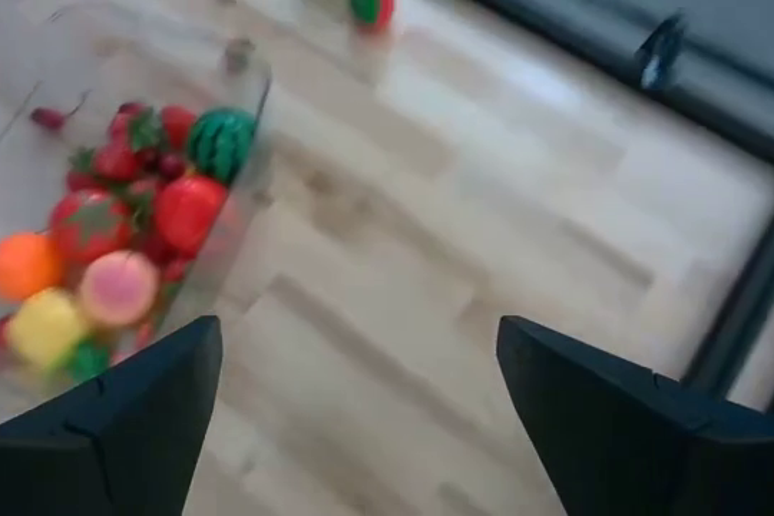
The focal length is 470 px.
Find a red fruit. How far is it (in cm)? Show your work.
Position in the image: (91, 217)
Edge pixels: (77, 193), (103, 254)
Size in the image = √((103 - 77)² + (254 - 193)²) = 66 px
Real size ≈ 4.9 cm
Depth = focal length · real size / size in the image = 470 · 4.9 / 66 = 34.9 cm
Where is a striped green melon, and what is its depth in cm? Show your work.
Position in the image: (221, 136)
Edge pixels: (204, 172), (236, 109)
Size in the image = √((236 - 204)² + (172 - 109)²) = 71 px
Real size ≈ 5.2 cm
Depth = focal length · real size / size in the image = 470 · 5.2 / 71 = 34.4 cm
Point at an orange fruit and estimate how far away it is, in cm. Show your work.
Position in the image: (23, 267)
Edge pixels: (8, 236), (34, 294)
Size in the image = √((34 - 8)² + (294 - 236)²) = 64 px
Real size ≈ 4.5 cm
Depth = focal length · real size / size in the image = 470 · 4.5 / 64 = 33.0 cm
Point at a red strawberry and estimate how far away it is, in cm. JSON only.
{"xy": [179, 119], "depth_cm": 38.2}
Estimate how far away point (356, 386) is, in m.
0.340
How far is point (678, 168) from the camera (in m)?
0.385
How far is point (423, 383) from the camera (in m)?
0.339
